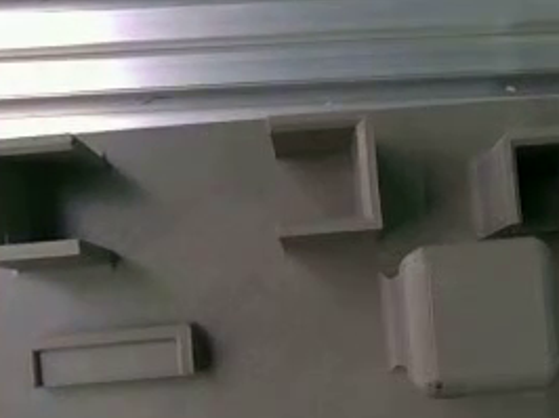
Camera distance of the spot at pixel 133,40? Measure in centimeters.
31.2

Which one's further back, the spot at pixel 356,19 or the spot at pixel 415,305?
spot at pixel 356,19

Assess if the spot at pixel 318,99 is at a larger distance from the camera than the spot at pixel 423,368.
Yep.

